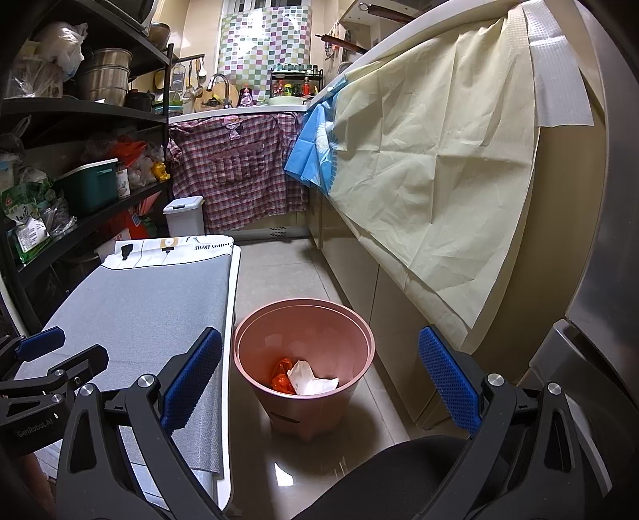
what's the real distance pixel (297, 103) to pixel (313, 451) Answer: Approx. 64.3 in
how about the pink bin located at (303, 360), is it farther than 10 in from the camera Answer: Yes
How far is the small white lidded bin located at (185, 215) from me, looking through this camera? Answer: Approx. 43.2 in
